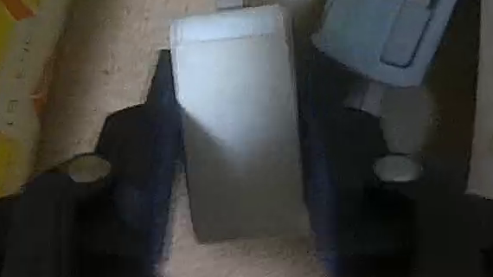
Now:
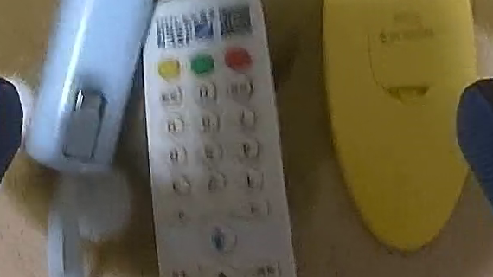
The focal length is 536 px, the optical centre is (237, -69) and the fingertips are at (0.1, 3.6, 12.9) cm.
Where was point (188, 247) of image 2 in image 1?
out of view
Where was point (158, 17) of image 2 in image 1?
out of view
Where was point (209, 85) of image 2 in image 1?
out of view
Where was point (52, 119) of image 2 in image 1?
[376, 9]
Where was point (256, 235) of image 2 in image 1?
out of view
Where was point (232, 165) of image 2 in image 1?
out of view
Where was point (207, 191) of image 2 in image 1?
out of view
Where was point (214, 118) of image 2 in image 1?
out of view
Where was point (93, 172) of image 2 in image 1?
[408, 82]
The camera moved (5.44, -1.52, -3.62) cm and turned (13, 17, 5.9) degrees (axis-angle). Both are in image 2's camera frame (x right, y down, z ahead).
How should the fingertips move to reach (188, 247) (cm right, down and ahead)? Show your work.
Same point in image 1: out of view, so can't triangulate
Estimated depth ≈ 13.8 cm
Right of the camera ≈ -1.4 cm
Down from the camera ≈ 9.3 cm
Offset = (right, down, depth) - fingertips = (-1.4, 9.3, 13.8) - (0.1, 3.6, 12.9) = (-1.5, 5.7, 0.9) cm
If I closed now, would that point be between the fingertips? no
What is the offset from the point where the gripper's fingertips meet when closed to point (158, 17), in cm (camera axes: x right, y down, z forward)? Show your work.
Same point in image 1: out of view, so can't triangulate
Estimated depth ≈ 17.2 cm
Right of the camera = (x - centre x) · depth / focal length = (158 - 237) · 17.2 / 536 = -2.5 cm
Down from the camera = (y - centre y) · depth / focal length = (17 - (-69)) · 17.2 / 536 = 2.8 cm
Offset = (right, down, depth) - fingertips = (-2.5, 2.8, 17.2) - (0.1, 3.6, 12.9) = (-2.6, -0.8, 4.3) cm
If I closed now, would that point be between the fingertips? no
